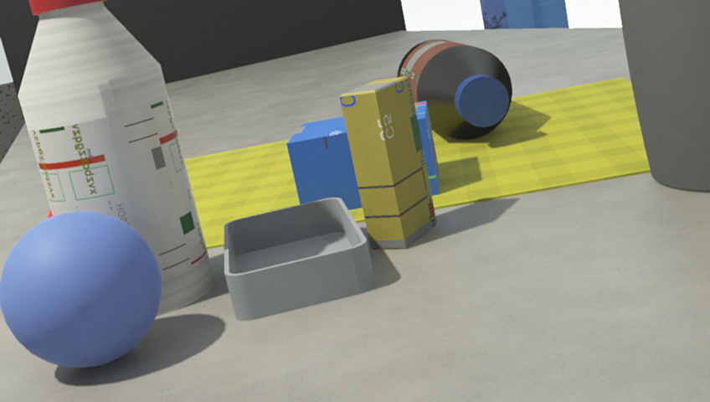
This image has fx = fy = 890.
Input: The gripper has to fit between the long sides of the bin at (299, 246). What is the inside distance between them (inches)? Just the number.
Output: 2.1
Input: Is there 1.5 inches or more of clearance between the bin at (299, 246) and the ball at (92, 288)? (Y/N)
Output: N
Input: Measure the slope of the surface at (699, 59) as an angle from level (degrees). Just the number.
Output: 87
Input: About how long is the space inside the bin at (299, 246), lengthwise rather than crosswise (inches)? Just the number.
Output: 3.4
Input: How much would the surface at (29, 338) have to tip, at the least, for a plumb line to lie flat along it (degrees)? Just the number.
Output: 13
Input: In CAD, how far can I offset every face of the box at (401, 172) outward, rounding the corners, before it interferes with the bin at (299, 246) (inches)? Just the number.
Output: 0.2
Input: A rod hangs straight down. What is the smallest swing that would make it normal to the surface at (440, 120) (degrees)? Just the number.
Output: 65
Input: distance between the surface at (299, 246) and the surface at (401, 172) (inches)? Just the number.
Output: 2.6
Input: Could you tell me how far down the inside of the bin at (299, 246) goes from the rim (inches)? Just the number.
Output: 0.7
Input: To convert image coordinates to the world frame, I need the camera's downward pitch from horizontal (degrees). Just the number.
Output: 14
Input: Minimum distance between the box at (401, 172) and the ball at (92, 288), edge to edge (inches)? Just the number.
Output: 3.8
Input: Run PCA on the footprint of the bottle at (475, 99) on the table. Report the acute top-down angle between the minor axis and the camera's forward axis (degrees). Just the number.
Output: 84
